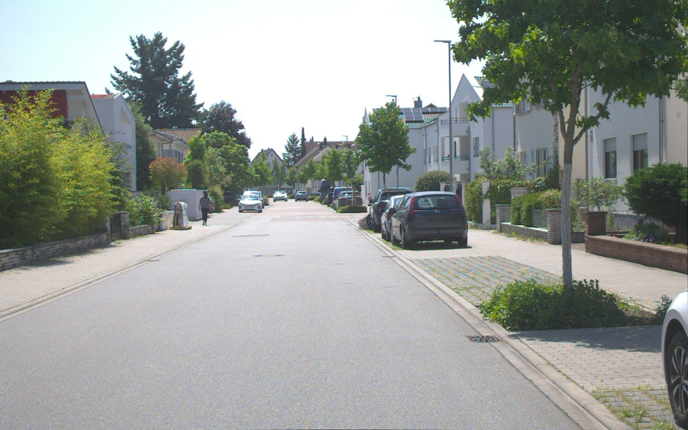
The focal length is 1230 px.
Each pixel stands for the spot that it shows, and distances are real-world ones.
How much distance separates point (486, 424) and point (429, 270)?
15.1 meters

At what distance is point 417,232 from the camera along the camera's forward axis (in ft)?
105

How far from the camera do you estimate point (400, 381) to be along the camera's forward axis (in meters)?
9.80

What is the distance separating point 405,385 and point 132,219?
109 feet

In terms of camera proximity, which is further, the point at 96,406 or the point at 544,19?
the point at 544,19

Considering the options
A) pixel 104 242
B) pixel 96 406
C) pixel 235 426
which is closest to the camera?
pixel 235 426

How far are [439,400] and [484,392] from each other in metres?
0.49

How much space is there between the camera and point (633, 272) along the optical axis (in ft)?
66.5

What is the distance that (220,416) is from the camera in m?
8.18

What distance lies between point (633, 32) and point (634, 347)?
3.47 metres

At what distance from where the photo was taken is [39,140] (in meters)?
27.9

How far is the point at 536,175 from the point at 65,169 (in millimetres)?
23233

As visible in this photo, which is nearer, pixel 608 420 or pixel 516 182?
pixel 608 420

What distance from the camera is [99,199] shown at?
3436 cm

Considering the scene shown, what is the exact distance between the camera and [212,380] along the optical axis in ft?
32.1

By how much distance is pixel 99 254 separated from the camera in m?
30.0

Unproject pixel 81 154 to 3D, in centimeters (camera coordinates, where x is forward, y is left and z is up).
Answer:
(3290, 696, 150)

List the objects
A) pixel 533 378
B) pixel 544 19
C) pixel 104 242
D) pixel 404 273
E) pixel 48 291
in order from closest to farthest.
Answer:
1. pixel 533 378
2. pixel 544 19
3. pixel 48 291
4. pixel 404 273
5. pixel 104 242

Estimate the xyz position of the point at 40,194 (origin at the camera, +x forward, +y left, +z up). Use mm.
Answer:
(27886, 6837, 376)

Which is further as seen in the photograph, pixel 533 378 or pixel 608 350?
pixel 608 350

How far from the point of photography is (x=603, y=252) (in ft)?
84.6

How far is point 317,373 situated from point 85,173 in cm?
2380

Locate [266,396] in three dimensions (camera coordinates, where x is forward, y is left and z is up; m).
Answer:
(9.02, 0.55, -1.36)
